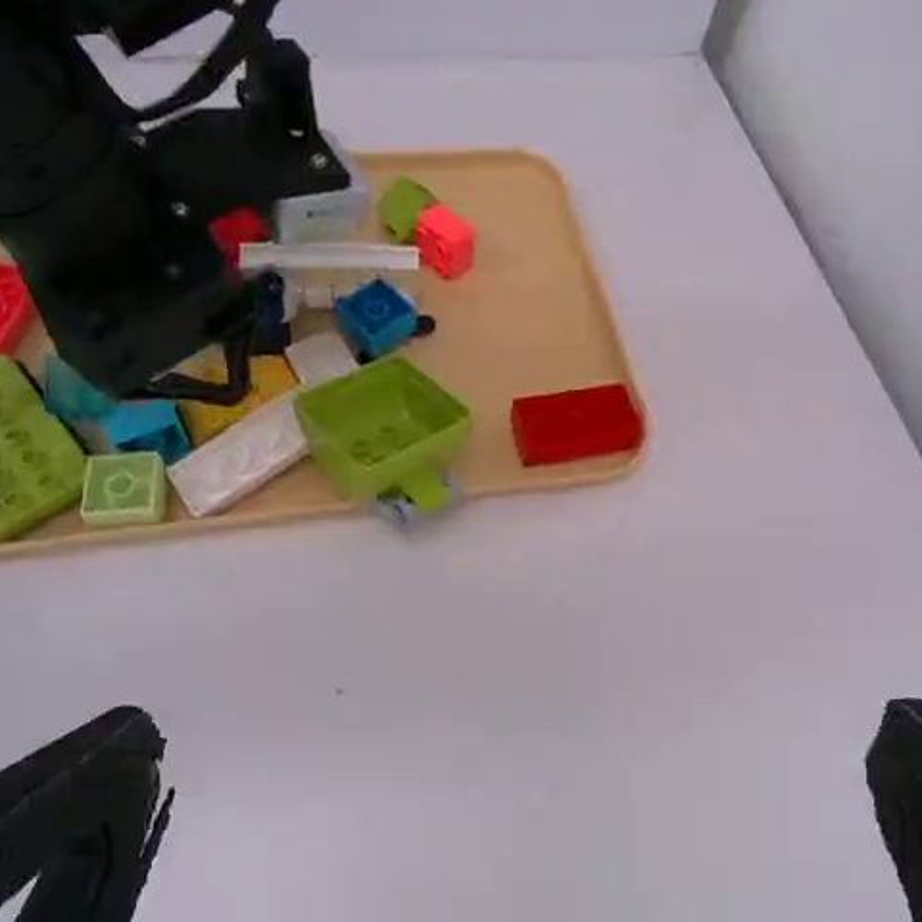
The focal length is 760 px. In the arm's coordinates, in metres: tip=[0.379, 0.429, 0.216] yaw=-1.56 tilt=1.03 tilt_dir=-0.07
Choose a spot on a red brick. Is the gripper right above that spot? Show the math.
Red brick: pixel (577, 425)
Spot straight below the gripper: (445, 891)
Error right in the image ≈ 0.057 m
Error up in the image ≈ 0.214 m
Image right, in the arm's axes = (cos(yaw), sin(yaw)) = (cos(-1.56), sin(-1.56)) = (0.011, -1.000)
Image up, in the arm's axes = (-sin(yaw), cos(yaw)) = (1.000, 0.011)
Move = error right × image right + error up × image up = 0.057 × (0.011, -1.000) + 0.214 × (1.000, 0.011) = (0.215, -0.055) m
Goal = tip + move = (0.379, 0.429) + (0.215, -0.055) = (0.594, 0.374) m
Length of the move = √(0.215² + (-0.055)²) = 0.222 m
Lined up (within 0.02 m)? 0.222 ≥ 0.02, so no
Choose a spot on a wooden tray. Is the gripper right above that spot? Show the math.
Wooden tray: pixel (573, 267)
Spot straight below the gripper: (445, 891)
Error right in the image ≈ 0.065 m
Error up in the image ≈ 0.353 m
Image right, in the arm's axes = (cos(yaw), sin(yaw)) = (cos(-1.56), sin(-1.56)) = (0.011, -1.000)
Image up, in the arm's axes = (-sin(yaw), cos(yaw)) = (1.000, 0.011)
Move = error right × image right + error up × image up = 0.065 × (0.011, -1.000) + 0.353 × (1.000, 0.011) = (0.354, -0.061) m
Goal = tip + move = (0.379, 0.429) + (0.354, -0.061) = (0.733, 0.368) m
Length of the move = √(0.354² + (-0.061)²) = 0.359 m
Lined up (within 0.02 m)? 0.359 ≥ 0.02, so no
